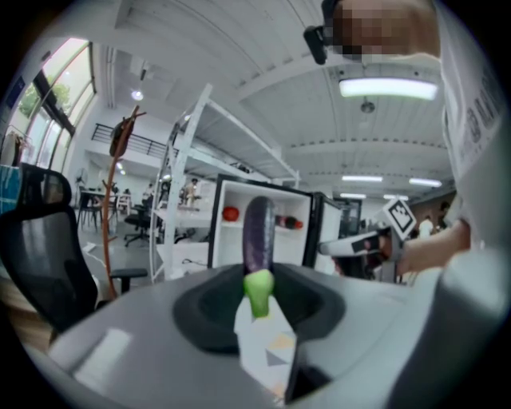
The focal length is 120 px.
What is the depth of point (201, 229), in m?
1.511
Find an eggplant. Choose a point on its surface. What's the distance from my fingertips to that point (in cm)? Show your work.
Where the fingertips would meet: pixel (264, 259), depth: about 11.0 cm
Eggplant: pixel (259, 279), depth: about 9.4 cm
Ahead = object depth - fingertip depth = 9.4 - 11.0 = -1.6 cm
Right of the fingertips: about -0.5 cm
Down from the fingertips: about 1.1 cm
Total distance = sqrt(ahead^2 + right^2 + down^2) = sqrt((-1.6)^2 + (-0.5)^2 + 1.1^2) = 2.0 cm
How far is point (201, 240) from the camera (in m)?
1.477
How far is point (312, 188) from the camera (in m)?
5.231
